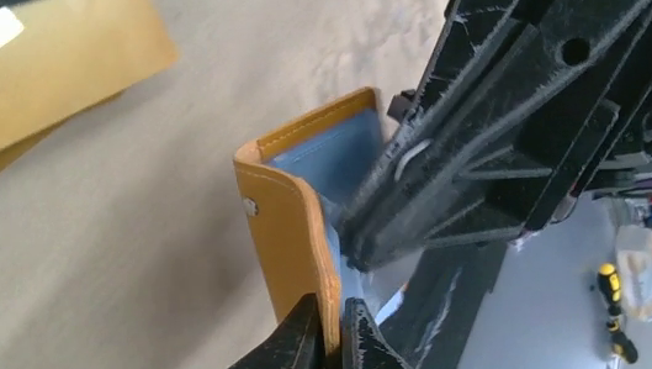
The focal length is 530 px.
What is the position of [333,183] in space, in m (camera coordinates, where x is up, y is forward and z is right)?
(0.000, 0.199, 0.003)

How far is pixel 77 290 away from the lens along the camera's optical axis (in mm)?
210

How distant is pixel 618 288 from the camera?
73.7 cm

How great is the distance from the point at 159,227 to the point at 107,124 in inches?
1.92

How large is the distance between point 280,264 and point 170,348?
4.34 inches

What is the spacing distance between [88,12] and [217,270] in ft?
0.410

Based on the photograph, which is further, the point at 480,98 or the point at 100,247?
the point at 100,247

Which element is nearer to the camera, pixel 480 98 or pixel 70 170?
pixel 480 98

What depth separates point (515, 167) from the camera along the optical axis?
163mm

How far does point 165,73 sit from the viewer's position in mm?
252

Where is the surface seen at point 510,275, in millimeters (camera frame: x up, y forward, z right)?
(-92, 515, 186)

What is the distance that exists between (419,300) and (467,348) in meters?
0.086

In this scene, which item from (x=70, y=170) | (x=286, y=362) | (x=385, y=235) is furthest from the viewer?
(x=70, y=170)

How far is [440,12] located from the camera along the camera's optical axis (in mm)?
469

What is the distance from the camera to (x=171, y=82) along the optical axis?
0.254 meters

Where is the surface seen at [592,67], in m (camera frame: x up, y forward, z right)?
(0.035, 0.156, 0.080)

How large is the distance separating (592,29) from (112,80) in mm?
159

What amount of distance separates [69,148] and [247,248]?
0.097 meters

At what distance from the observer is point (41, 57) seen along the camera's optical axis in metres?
0.181

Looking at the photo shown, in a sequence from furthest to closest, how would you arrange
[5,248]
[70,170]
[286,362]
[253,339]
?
[253,339]
[70,170]
[5,248]
[286,362]

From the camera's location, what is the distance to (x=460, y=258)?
1.436 ft

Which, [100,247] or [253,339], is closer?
[100,247]

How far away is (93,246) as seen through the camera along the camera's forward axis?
0.217 m
